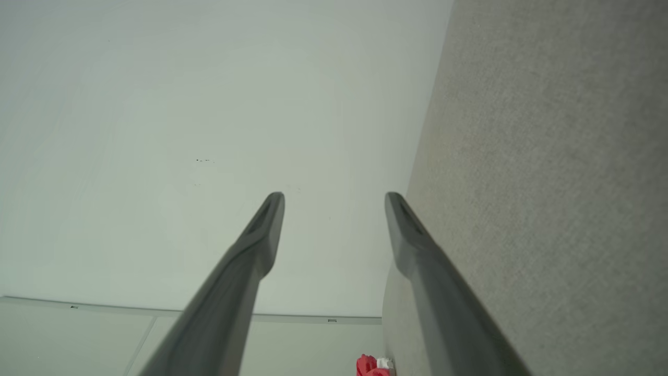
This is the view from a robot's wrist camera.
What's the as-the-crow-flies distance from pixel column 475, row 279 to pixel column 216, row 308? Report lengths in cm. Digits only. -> 24.4
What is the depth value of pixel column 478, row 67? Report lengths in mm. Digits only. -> 240
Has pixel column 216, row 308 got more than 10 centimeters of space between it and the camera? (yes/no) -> no
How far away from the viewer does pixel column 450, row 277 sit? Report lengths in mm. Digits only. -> 69
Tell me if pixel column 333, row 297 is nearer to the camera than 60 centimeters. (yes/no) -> no
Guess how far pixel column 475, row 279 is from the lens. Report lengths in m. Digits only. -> 0.234
